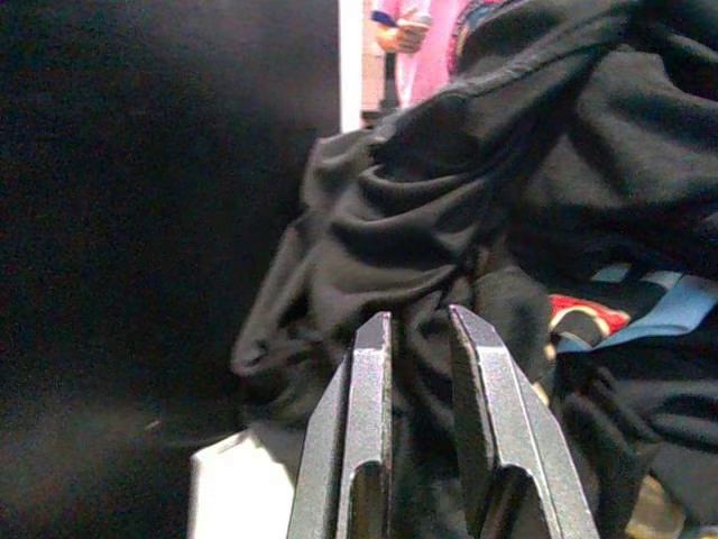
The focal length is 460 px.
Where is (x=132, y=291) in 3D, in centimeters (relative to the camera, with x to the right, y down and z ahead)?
(-8.2, 0.8, 16.4)

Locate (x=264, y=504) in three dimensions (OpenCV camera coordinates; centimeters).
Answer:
(-3.4, 8.3, 16.0)

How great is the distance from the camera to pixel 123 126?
154 millimetres

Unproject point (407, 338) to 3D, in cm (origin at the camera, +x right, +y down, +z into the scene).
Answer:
(1.7, 2.5, 16.4)

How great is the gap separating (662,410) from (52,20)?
0.771ft

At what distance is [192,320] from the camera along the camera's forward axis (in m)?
0.199

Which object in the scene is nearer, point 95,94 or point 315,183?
point 95,94

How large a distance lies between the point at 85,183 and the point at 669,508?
8.87 inches

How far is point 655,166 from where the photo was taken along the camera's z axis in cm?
14.8

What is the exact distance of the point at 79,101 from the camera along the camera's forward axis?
0.448 ft

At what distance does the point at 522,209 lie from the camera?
0.180 m

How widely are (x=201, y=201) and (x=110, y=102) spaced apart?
0.058 m

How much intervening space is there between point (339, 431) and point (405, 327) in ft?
0.319

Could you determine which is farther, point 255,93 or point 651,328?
point 255,93

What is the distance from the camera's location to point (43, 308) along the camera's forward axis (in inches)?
5.16

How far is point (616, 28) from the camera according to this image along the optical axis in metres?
0.159

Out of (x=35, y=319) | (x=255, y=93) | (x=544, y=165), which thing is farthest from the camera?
(x=255, y=93)

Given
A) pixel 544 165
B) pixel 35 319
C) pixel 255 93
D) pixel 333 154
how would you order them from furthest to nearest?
1. pixel 333 154
2. pixel 255 93
3. pixel 544 165
4. pixel 35 319

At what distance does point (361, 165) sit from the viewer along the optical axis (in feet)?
0.857

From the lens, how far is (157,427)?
0.598 feet

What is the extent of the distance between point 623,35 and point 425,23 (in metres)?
1.094

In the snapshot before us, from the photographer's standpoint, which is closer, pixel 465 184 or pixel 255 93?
pixel 465 184

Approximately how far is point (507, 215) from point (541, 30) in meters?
0.072
